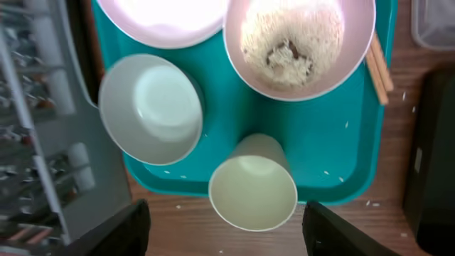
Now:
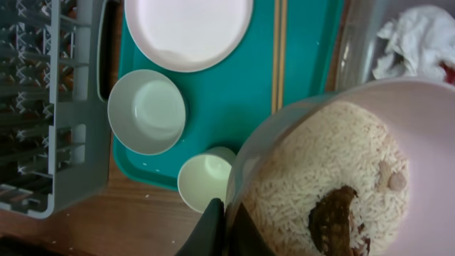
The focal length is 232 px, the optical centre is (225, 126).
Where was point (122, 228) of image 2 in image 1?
[160, 244]
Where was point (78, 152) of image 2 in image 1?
[84, 176]
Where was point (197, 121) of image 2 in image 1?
[218, 107]
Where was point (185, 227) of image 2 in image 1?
[230, 234]
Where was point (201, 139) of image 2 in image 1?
[227, 129]
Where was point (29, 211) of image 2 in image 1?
[48, 254]
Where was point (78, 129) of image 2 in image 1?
[75, 150]
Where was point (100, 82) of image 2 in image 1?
[87, 86]
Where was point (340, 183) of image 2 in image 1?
out of view
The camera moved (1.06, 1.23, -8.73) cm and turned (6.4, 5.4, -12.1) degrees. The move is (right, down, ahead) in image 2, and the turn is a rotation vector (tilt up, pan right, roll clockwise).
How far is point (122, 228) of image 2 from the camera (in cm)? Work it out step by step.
In image 1: (160, 244)
Lens distortion: small
Corrected for the turn = (160, 244) rotated by (-6.4, -5.4, 12.1) degrees = (102, 263)
Parallax in y = 263 − 228 = 35 px
Pixels from centre = 263 − 126 = 137 px
Depth = (focal length × move down − pixels from centre × move ahead) ÷ parallax = (232 × 1.23 − 137 × (-8.73)) ÷ 35 = (285.36 − (-1196.01)) ÷ 35 = 1481.37 ÷ 35 = 42.3 cm
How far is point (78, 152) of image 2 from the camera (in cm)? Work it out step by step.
In image 1: (84, 176)
Lens distortion: small
Corrected for the turn = (84, 176) rotated by (-6.4, -5.4, 12.1) degrees = (37, 172)
Parallax in x = 37 − 78 = -41 px
Pixels from centre = 37 − 225 = -188 px
Depth = (focal length × move right − pixels from centre × move ahead) ÷ parallax = (232 × 1.06 − (-188) × (-8.73)) ÷ (-41) = (245.92 − 1641.24) ÷ (-41) = -1395.32 ÷ (-41) = 34.0 cm
